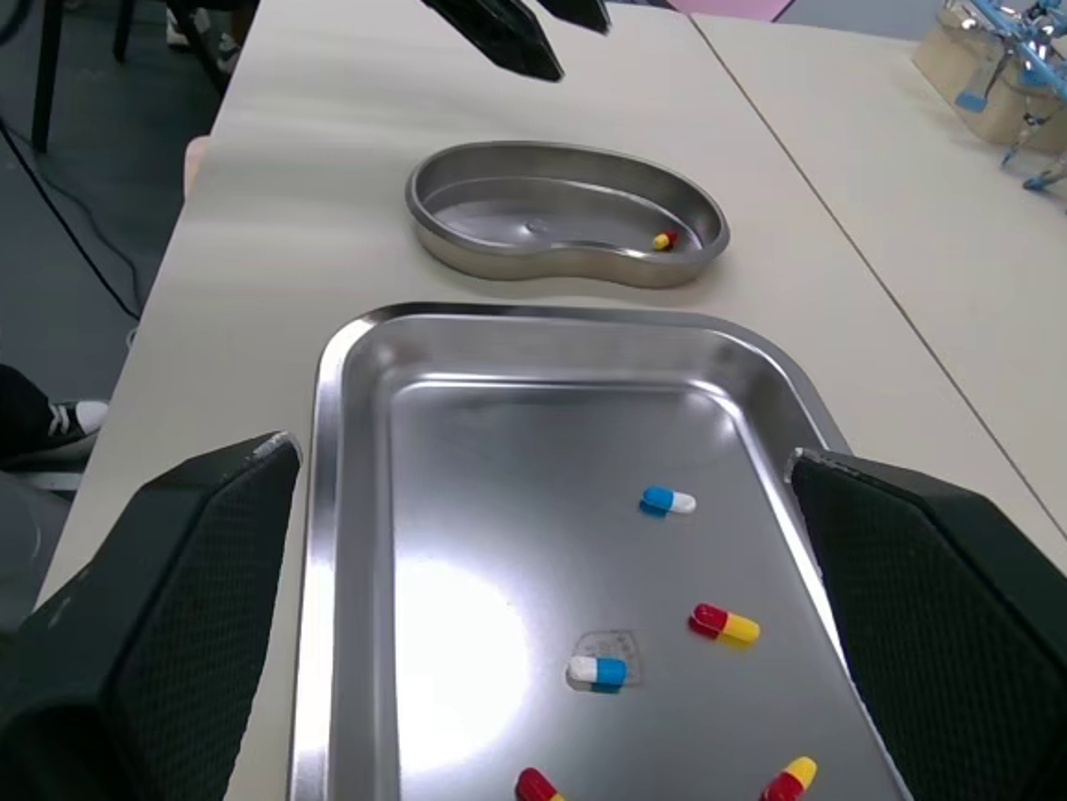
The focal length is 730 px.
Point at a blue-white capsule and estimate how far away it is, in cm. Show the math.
Location: (605, 672)
Edge pixels: (568, 671), (625, 671)
Size in pixels = 625 - 568 = 57 px
Physical size ≈ 1.8 cm
Distance from the camera = focal length * physical size / size in pixels = 730 * 1.8 / 57 = 23.1 cm
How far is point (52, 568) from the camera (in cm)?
23.6
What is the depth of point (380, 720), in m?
0.214
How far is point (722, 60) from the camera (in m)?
0.642
